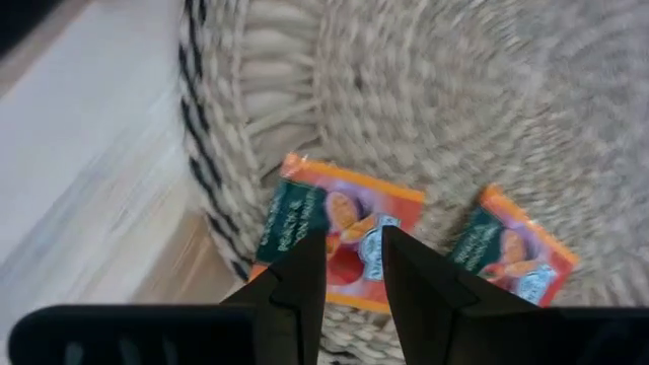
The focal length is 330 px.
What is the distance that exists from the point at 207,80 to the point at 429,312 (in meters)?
0.137

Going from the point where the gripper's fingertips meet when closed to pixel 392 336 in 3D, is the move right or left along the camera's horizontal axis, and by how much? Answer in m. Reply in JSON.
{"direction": "right", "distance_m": 0.026}

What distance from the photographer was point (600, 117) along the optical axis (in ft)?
0.653

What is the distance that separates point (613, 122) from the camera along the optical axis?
0.201 meters

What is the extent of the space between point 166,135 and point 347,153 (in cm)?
8.7

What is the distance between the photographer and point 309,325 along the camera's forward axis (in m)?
0.071

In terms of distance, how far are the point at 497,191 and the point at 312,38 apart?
5.08 inches

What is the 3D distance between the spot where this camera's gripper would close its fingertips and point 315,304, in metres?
0.033

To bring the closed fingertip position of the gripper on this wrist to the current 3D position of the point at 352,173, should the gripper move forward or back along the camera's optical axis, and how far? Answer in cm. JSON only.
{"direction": "forward", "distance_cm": 5.3}

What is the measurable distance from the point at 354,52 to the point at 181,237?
0.413 ft

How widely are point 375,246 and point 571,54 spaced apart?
6.49 inches

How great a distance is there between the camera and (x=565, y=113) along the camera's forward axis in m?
0.194

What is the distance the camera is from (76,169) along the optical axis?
14.6cm

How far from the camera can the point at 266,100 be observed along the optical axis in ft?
0.523

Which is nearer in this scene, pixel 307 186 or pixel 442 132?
pixel 307 186

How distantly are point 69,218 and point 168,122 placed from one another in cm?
6.1

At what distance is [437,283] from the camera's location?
6.7cm

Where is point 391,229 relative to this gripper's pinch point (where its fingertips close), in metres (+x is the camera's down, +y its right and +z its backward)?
(-0.005, 0.010, 0.006)

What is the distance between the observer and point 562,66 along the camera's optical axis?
19.2 cm

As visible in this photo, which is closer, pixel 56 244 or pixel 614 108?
pixel 56 244

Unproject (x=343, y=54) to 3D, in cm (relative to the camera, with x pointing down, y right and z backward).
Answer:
(-6.7, 0.9, -16.7)

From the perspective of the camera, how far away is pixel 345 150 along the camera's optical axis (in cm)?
16.9

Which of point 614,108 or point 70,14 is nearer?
point 70,14

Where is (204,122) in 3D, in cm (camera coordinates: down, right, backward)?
(-3.0, -5.7, -15.3)

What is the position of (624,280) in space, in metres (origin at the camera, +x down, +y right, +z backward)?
(0.061, 0.193, -0.210)
